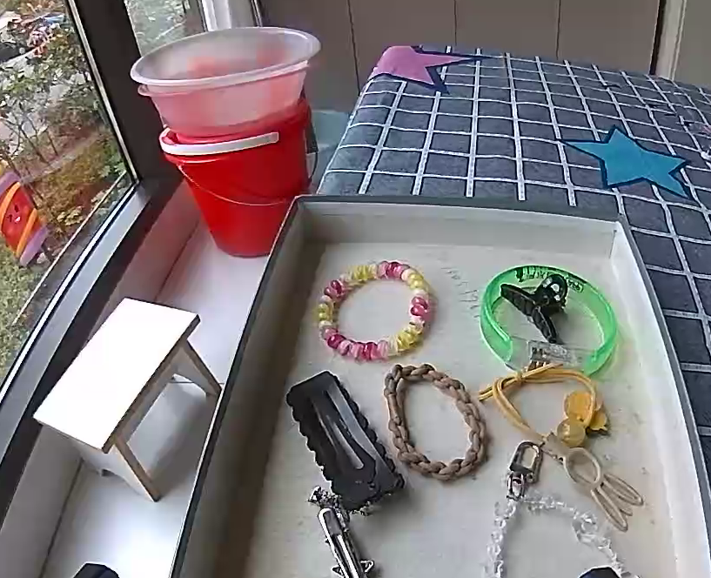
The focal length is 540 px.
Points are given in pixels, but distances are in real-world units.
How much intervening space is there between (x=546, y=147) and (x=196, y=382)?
2.507ft

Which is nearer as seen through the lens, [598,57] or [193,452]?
[193,452]

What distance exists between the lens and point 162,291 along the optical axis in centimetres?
124.9

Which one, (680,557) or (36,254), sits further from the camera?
(36,254)

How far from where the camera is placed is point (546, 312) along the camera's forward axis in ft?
0.905

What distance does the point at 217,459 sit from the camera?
8.27 inches

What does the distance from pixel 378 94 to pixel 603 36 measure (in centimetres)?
115.3

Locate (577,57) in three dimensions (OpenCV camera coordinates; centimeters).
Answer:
(62.7, -70.8, 137.4)

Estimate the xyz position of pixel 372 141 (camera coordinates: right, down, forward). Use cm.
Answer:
(1.5, -13.2, 46.6)

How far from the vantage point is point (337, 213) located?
345mm

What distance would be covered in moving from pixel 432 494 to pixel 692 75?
4.982 feet

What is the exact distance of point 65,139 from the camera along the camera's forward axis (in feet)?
3.232

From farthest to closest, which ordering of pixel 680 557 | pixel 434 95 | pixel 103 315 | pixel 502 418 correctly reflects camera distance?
1. pixel 103 315
2. pixel 434 95
3. pixel 502 418
4. pixel 680 557

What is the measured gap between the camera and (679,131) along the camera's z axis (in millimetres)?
491

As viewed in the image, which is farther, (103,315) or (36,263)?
(103,315)

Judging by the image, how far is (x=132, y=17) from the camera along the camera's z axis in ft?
3.657

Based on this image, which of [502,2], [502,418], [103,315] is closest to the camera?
[502,418]

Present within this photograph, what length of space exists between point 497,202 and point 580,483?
0.184 m

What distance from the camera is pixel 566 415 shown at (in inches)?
9.37

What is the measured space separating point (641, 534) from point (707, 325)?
0.156m

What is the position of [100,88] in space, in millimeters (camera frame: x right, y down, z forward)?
(-569, -494, 1087)

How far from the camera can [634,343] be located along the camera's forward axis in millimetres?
273

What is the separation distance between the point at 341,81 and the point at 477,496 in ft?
5.043
